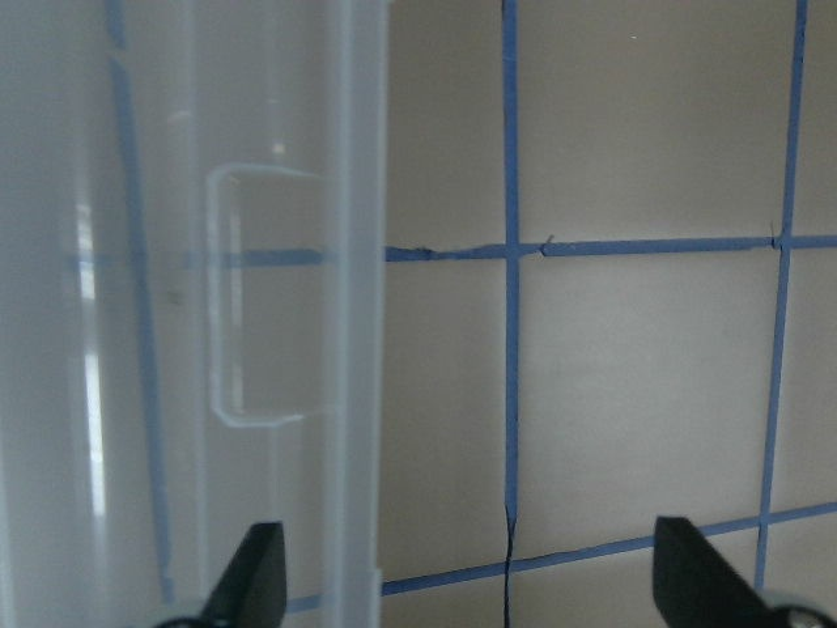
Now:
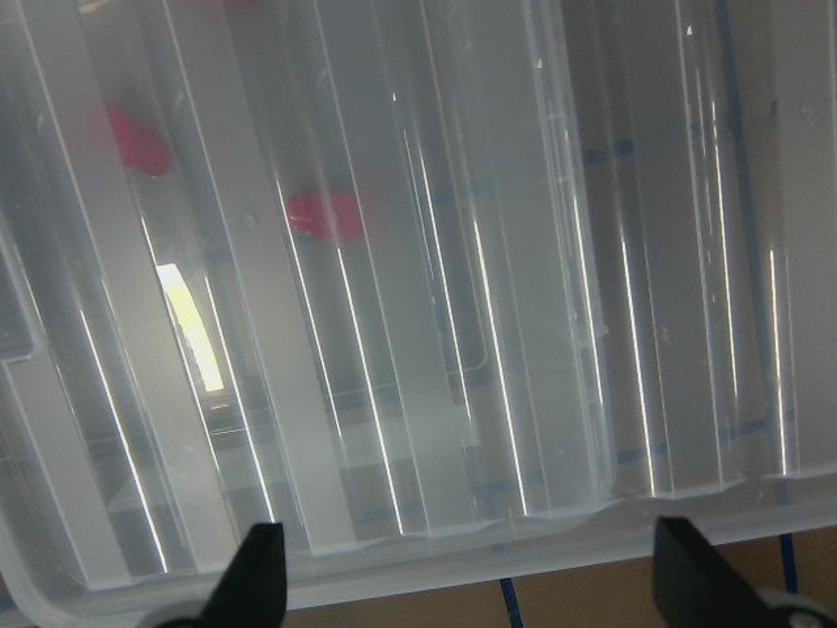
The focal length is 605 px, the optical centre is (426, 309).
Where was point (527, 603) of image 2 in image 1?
out of view
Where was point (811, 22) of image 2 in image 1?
[240, 176]
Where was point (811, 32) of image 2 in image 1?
[240, 186]
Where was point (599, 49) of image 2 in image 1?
out of view
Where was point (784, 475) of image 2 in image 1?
out of view
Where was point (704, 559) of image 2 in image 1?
on the gripper
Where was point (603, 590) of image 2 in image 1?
out of view
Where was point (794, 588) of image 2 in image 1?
out of view
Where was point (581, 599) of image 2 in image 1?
out of view
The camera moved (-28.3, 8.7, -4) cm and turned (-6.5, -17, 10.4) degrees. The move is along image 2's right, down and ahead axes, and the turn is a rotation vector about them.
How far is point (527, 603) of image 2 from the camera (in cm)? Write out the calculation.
In image 1: out of view, so can't triangulate
Depth ≈ 51.7 cm
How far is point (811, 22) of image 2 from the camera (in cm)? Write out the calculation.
In image 1: (240, 176)
Lens distortion: small
Corrected for the turn = (240, 176) rotated by (6.5, 17, -10.4) degrees = (395, 130)
Disparity in x = 395 − 811 = -416 px
Pixels from centre = 395 − 426 = -31 px
Depth = (focal length × move right − pixels from centre × move ahead) ÷ disparity = (605 × (-28.3) − (-31) × (-4)) ÷ (-416) = (-17121.5 − 124) ÷ (-416) = -17245.5 ÷ (-416) = 41.5 cm
